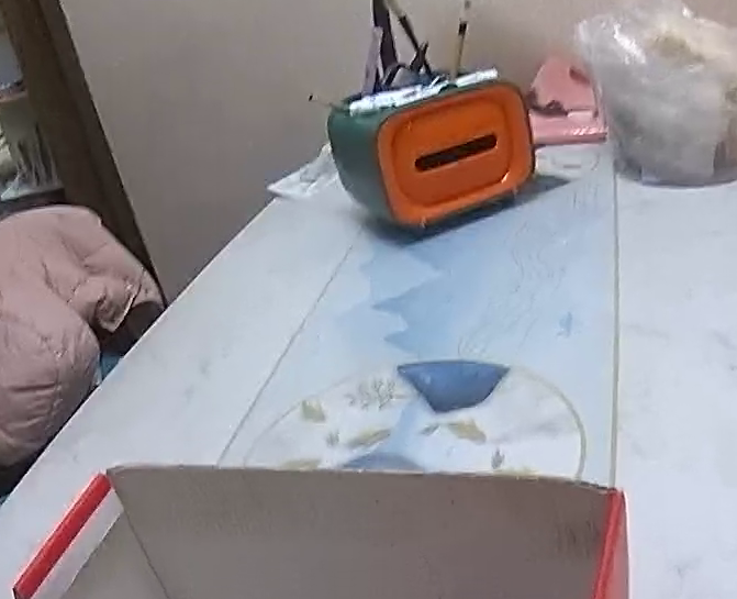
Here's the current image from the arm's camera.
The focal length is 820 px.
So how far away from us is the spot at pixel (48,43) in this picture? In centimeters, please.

It's roughly 281.4 centimeters from the lens.

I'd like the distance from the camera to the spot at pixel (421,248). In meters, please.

About 0.871 meters.

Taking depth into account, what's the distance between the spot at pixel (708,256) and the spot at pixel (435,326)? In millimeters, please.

267 millimeters

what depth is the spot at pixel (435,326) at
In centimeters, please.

Around 71.6 centimeters.

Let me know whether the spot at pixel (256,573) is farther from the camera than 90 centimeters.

no

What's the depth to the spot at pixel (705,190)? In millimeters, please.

Depth: 857 millimeters.

